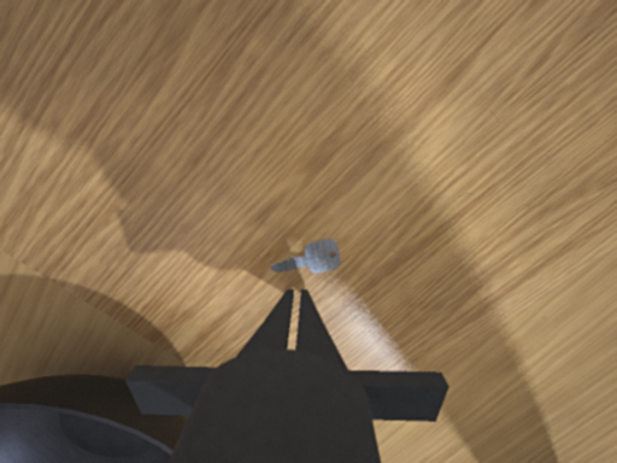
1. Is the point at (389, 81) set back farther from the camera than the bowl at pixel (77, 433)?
No
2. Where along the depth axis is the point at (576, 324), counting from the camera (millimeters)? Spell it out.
One hundred sixty-one millimetres
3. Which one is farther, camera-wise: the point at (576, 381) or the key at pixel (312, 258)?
The point at (576, 381)
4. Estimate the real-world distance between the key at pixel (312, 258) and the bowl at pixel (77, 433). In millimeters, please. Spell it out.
Two hundred fourteen millimetres
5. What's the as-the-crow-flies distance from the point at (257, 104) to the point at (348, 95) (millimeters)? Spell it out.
Forty-four millimetres
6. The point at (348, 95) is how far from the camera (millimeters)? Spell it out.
One hundred six millimetres
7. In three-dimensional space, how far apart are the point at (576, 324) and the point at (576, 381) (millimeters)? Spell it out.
Sixty-two millimetres
